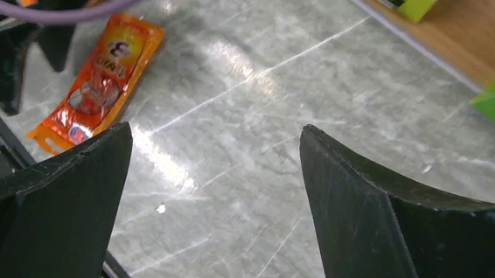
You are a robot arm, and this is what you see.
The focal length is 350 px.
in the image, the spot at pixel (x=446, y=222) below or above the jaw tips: Below
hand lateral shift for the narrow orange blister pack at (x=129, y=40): Left 0.105 metres
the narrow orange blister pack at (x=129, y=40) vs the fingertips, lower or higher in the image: Higher
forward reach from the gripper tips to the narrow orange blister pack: 0.211 metres
